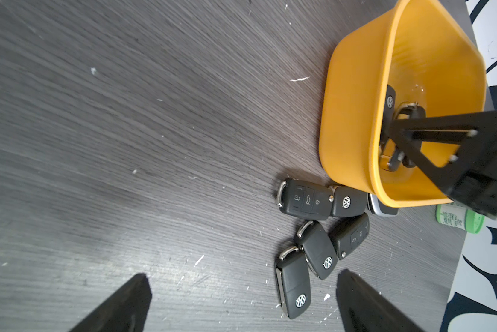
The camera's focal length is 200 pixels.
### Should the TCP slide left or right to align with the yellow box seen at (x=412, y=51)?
Right.

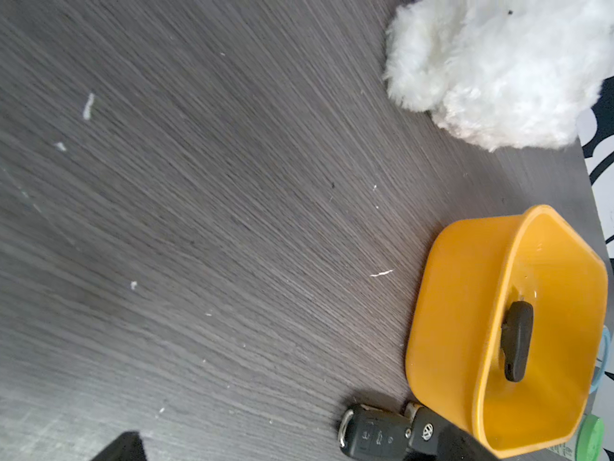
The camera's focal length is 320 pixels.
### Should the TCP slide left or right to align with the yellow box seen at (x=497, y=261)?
Right.

